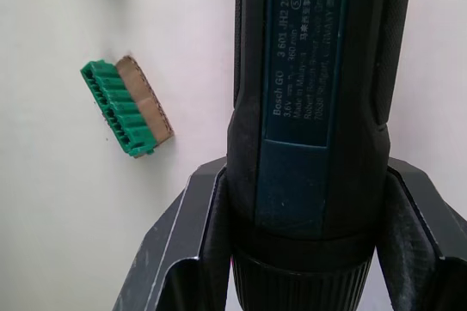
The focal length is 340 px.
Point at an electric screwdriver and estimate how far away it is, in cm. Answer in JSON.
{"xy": [322, 4], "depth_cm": 5.9}
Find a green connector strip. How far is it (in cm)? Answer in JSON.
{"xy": [113, 99], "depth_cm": 17.5}
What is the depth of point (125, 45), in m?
0.185
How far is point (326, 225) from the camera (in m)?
0.071
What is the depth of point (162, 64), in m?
0.180
